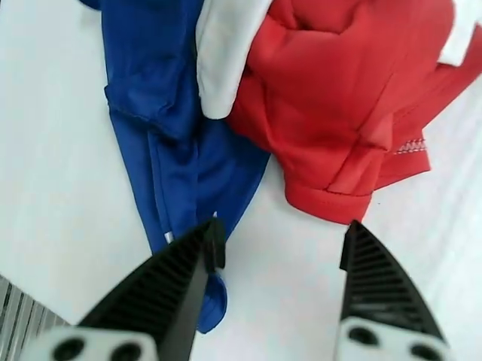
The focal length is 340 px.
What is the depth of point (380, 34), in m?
0.125
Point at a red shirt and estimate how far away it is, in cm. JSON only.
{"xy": [343, 84], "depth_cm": 13.1}
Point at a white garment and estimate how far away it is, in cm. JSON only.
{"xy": [228, 22], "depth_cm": 15.7}
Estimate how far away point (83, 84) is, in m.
0.268
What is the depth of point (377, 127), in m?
0.141
